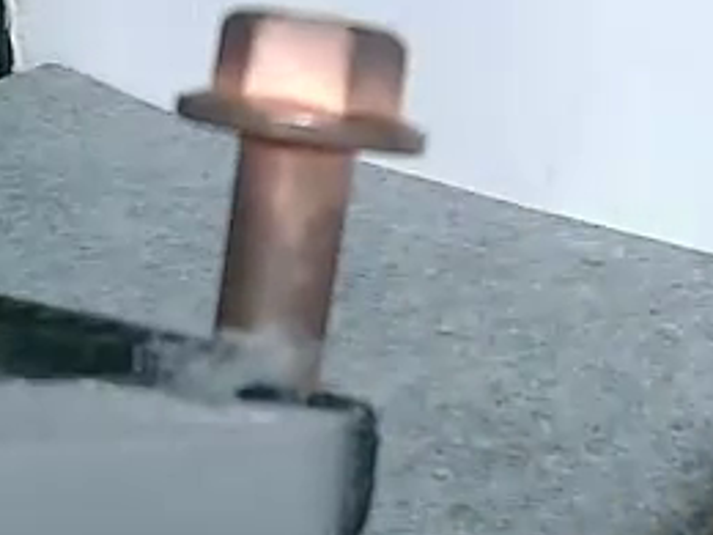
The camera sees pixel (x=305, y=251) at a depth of 111mm.
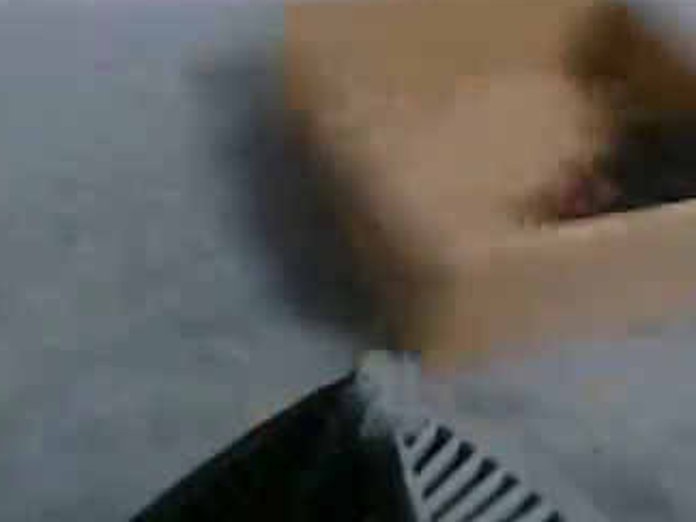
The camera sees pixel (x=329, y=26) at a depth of 361mm.
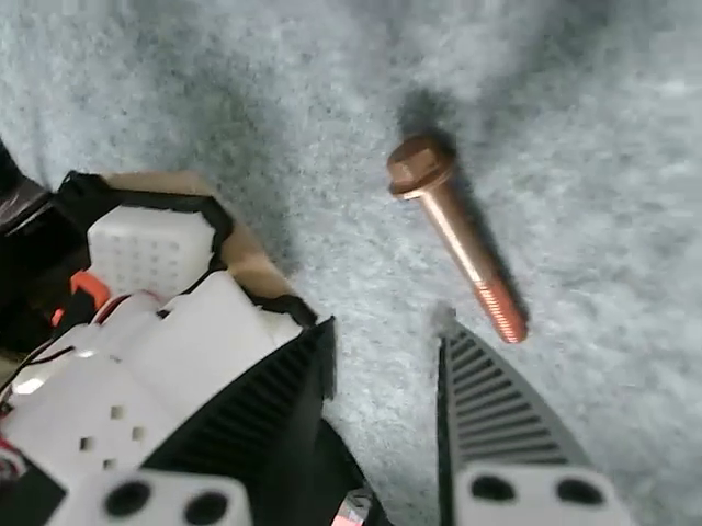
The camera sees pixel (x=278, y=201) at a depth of 171mm.
